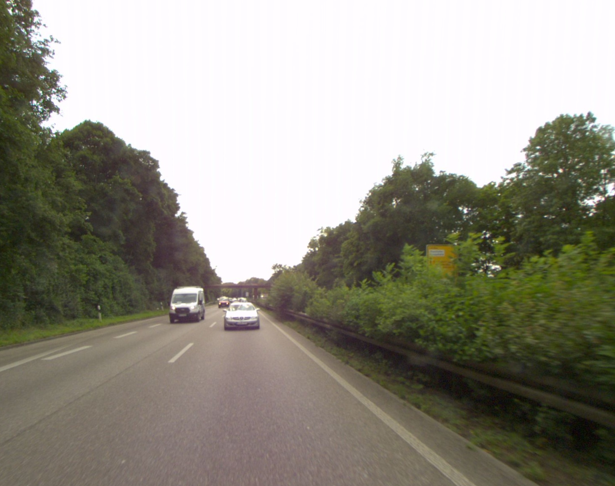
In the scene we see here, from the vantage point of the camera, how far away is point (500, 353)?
15.0 feet

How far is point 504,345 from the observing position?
4.39 metres

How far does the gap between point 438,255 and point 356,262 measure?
59.6 ft

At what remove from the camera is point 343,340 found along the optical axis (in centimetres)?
1119

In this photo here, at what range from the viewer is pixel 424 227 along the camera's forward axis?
142ft

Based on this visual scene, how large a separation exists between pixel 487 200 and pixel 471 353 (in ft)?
135

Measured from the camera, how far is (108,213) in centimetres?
3644

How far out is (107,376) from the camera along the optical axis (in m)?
7.63

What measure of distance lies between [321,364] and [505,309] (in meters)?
5.03

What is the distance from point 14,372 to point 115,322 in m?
16.6

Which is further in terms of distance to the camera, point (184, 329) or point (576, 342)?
point (184, 329)

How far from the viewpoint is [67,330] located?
17339mm

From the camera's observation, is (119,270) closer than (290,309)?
No

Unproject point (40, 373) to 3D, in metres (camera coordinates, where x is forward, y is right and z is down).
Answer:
(7.90, -6.37, 3.06)

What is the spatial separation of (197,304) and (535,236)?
2540 centimetres

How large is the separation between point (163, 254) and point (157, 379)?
54070mm

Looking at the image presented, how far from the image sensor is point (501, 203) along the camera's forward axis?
43162mm

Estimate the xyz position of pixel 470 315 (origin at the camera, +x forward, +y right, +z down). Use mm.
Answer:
(5068, 1939, 931)

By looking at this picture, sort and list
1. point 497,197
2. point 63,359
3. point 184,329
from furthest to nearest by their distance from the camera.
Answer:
point 497,197 > point 184,329 > point 63,359

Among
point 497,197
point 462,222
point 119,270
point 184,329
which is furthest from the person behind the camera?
point 462,222

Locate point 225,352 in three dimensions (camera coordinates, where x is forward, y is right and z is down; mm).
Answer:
(11277, -2572, 3354)

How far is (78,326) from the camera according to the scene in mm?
18982

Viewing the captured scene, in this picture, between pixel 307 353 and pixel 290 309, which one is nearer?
pixel 307 353
